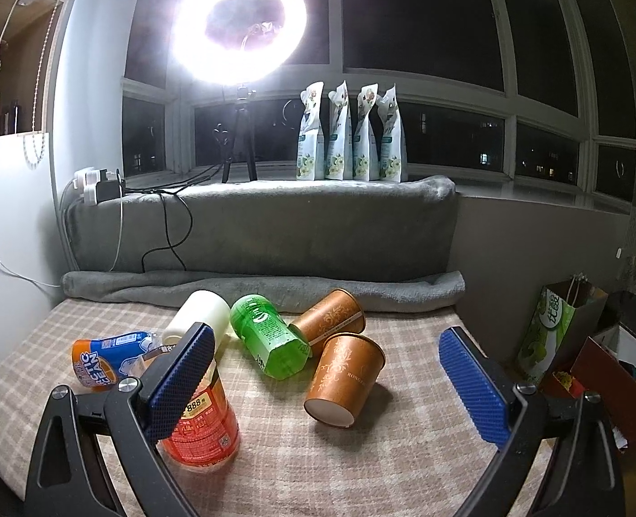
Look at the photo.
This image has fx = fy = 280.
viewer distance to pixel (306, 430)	24.0cm
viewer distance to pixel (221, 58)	42.5cm
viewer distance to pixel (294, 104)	106.9cm
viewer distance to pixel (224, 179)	53.6cm
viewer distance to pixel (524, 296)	49.5cm
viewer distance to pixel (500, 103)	98.0cm
